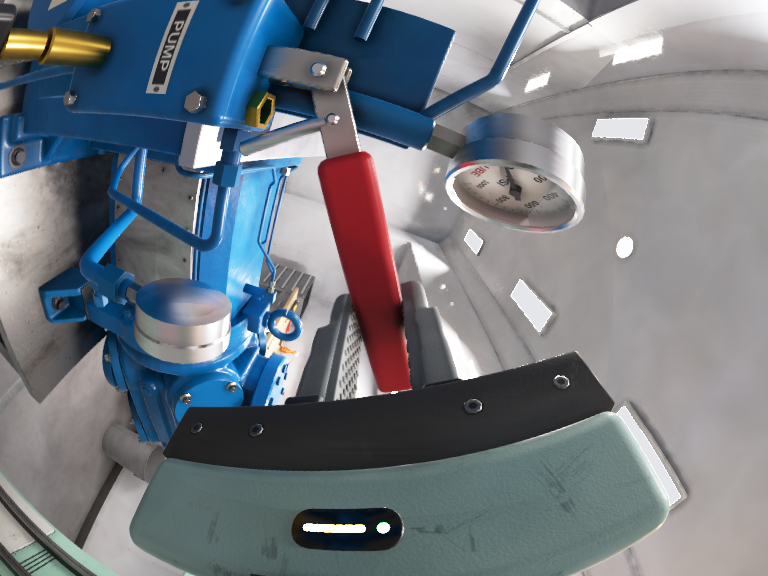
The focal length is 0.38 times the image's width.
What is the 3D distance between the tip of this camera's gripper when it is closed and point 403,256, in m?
4.118

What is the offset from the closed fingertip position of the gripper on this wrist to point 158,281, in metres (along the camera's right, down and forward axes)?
(-0.153, -0.013, 0.006)

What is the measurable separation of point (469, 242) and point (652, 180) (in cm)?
258.5

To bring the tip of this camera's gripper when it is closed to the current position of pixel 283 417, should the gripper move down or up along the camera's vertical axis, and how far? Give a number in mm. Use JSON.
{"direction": "down", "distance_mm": 23}

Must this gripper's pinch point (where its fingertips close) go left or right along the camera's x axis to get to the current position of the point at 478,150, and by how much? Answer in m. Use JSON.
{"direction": "right", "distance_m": 0.038}

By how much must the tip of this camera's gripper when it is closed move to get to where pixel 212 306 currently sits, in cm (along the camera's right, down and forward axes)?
(-10.7, 0.3, 0.9)

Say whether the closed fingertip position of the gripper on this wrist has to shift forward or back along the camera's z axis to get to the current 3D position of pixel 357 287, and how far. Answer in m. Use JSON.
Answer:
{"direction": "back", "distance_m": 0.026}

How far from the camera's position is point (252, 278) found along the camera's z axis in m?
0.638

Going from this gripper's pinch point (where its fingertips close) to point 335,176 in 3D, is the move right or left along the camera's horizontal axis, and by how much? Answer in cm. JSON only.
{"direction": "left", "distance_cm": 1.7}

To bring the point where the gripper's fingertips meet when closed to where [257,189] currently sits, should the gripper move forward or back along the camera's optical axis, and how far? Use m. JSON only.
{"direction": "forward", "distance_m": 0.330}

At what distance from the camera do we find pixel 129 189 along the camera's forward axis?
0.350 meters

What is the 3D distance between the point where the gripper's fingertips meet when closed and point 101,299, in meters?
0.227

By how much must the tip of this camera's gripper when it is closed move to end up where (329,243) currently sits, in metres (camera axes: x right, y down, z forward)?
(-0.788, -0.653, 3.994)

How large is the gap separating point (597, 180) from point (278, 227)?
3.922 meters

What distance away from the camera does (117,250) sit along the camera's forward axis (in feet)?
1.305

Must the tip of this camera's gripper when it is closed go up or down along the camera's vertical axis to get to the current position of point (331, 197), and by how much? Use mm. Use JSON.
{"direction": "up", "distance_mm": 44}

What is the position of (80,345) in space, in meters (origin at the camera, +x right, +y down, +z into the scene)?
(-0.805, 0.153, 0.461)

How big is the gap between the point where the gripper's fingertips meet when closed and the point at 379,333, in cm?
2.0

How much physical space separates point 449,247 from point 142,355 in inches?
165.92

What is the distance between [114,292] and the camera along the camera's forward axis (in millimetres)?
144
